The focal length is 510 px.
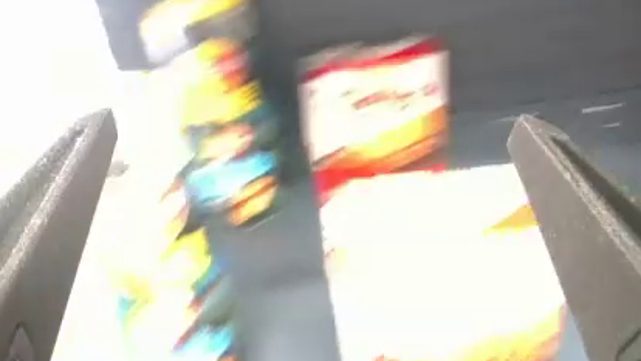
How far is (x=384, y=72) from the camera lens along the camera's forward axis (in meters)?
0.410

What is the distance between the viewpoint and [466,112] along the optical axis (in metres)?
0.554

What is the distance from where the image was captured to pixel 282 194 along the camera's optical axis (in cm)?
50.6

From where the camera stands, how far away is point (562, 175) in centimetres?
10.3

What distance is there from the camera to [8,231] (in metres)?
0.079

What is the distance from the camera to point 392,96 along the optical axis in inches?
16.51

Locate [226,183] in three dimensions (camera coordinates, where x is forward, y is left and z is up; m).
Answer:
(0.458, 0.086, -0.003)

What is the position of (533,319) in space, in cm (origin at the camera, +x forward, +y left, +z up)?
(25.9, -10.3, -6.8)

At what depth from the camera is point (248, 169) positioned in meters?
0.458

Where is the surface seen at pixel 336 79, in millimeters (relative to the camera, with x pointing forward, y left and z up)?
(417, -13, 83)

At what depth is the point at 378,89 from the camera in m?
0.416

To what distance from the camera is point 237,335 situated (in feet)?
1.201

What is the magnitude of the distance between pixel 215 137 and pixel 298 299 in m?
0.159
